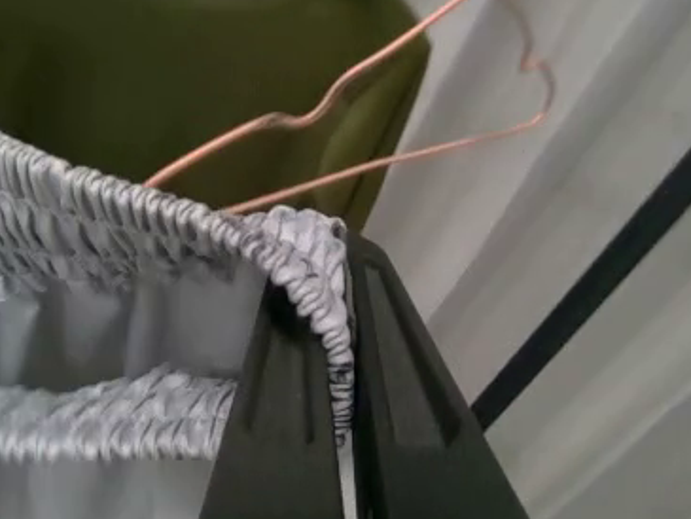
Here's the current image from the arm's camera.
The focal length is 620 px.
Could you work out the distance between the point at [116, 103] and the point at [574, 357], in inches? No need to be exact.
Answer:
about 38 in
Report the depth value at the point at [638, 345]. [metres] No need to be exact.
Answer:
about 1.12 m
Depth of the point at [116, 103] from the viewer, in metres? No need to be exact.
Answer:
about 0.42 m
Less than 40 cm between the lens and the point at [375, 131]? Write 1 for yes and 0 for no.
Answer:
0
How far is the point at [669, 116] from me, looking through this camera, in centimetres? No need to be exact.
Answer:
about 95 cm
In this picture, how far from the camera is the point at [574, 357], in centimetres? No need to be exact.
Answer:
about 115 cm
